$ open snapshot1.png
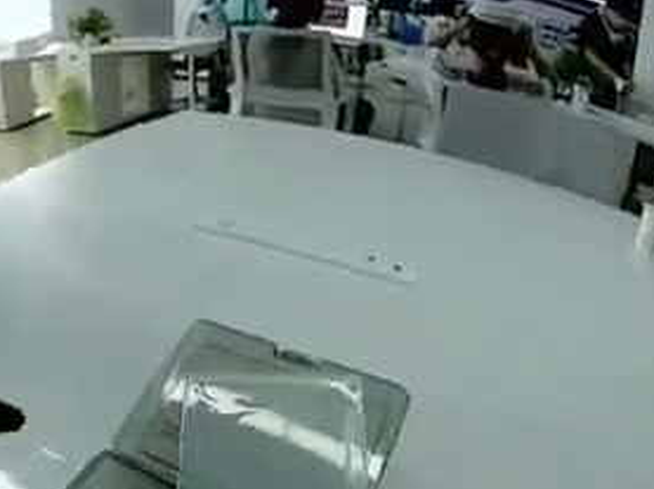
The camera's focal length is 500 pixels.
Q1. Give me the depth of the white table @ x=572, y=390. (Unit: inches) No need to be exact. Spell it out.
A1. Seventeen inches

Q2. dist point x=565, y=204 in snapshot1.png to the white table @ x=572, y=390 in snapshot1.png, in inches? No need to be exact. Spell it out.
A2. Twenty-four inches

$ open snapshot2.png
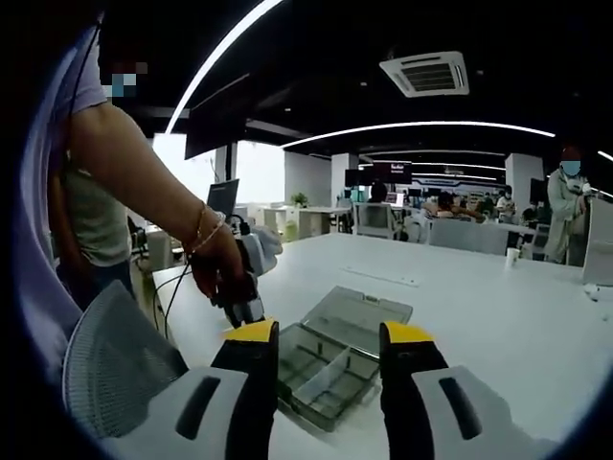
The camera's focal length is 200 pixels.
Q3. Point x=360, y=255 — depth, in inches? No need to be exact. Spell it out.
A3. Thirty-five inches

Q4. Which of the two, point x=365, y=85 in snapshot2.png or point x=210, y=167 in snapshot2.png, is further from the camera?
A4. Point x=210, y=167 in snapshot2.png

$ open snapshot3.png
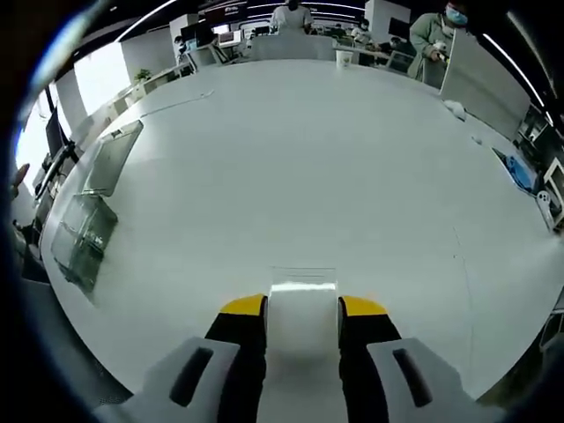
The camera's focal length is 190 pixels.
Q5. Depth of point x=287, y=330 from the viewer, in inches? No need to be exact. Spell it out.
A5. Four inches

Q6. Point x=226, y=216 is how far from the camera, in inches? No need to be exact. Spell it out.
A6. Six inches

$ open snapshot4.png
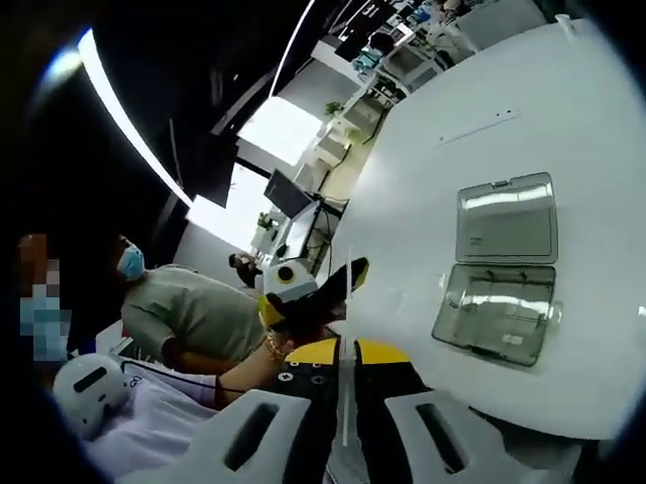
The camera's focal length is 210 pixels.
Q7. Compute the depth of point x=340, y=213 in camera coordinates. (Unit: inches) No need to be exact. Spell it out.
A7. Forty-four inches

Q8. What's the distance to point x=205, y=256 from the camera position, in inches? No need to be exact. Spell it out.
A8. One hundred thirty-nine inches

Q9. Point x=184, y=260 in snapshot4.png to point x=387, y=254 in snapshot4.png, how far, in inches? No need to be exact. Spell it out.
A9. One hundred sixty-seven inches

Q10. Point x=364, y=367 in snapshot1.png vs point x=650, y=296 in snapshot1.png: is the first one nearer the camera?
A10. Yes

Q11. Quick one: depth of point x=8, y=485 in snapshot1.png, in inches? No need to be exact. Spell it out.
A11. Eleven inches

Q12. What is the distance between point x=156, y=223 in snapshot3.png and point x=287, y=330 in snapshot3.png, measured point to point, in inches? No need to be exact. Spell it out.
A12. Seven inches

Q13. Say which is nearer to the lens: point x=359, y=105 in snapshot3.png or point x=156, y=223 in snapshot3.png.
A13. Point x=156, y=223 in snapshot3.png

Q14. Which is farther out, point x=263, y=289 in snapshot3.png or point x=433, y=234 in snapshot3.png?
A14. Point x=433, y=234 in snapshot3.png

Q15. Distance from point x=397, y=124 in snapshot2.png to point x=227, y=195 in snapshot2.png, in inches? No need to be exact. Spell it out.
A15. One hundred forty-two inches

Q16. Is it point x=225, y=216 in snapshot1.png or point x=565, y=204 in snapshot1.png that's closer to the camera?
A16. Point x=225, y=216 in snapshot1.png

